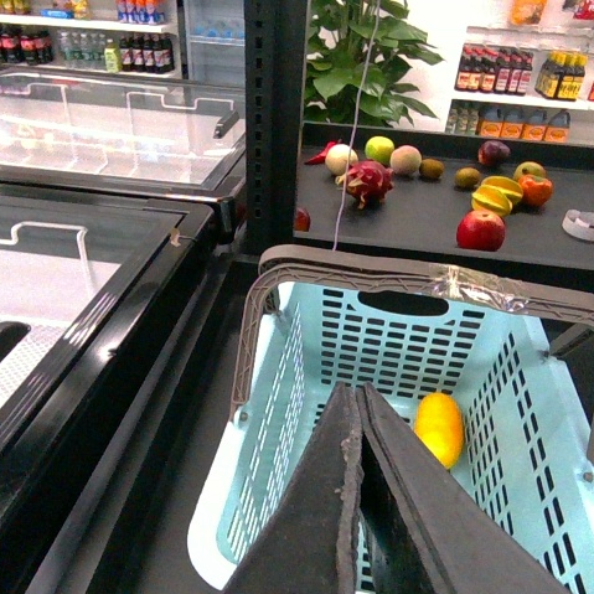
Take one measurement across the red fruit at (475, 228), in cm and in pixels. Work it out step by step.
Actual span: about 9.3 cm
Edge pixels: (458, 227), (505, 232)
Span in pixels = sqrt((505 - 458)^2 + (232 - 227)^2) = 47 px
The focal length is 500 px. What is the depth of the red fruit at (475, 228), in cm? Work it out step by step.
Distance = focal length * actual span / span in pixels = 500 * 9.3 / 47 = 98.9 cm
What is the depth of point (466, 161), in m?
1.49
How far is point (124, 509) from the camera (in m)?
0.46
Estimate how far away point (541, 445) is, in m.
0.43
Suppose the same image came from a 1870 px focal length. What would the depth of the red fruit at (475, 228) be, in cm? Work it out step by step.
Distance = focal length * actual span / span in pixels = 1870 * 9.3 / 47 = 370.0 cm
